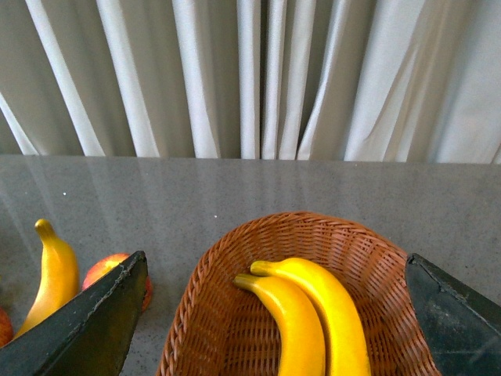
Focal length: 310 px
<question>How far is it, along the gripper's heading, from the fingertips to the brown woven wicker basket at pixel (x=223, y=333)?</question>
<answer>approx. 122 mm</answer>
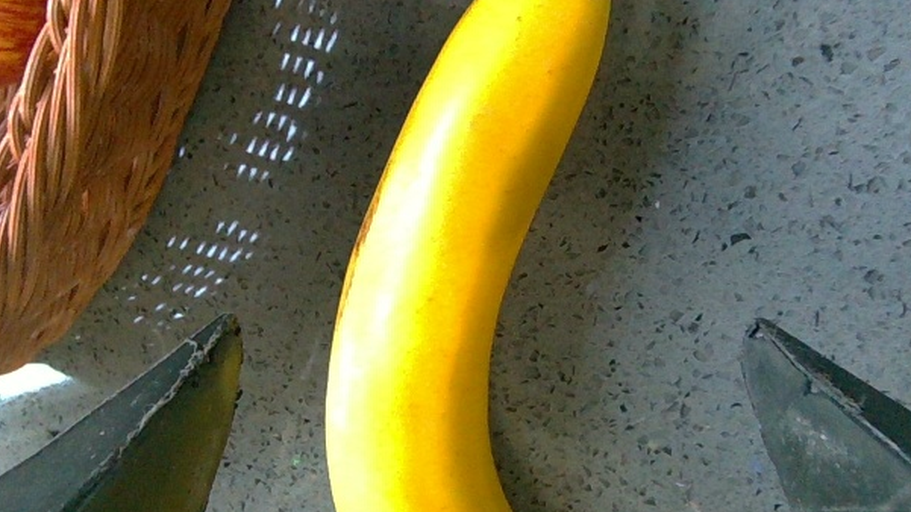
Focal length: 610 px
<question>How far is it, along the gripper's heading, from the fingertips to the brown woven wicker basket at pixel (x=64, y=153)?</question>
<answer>approx. 38 mm</answer>
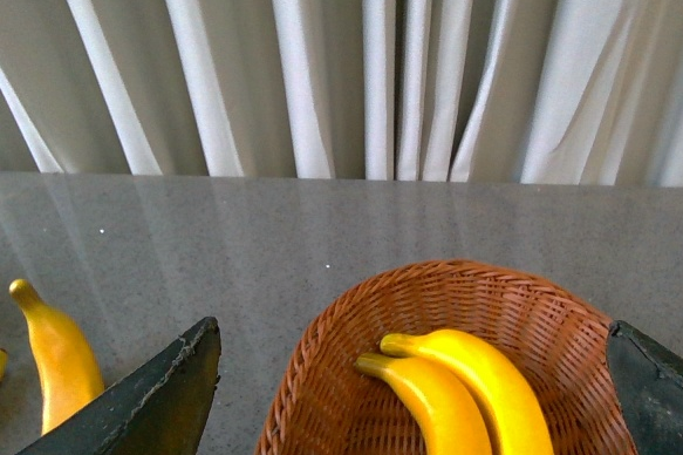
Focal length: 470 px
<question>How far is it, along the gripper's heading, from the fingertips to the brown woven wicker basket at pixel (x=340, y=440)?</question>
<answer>approx. 122 mm</answer>
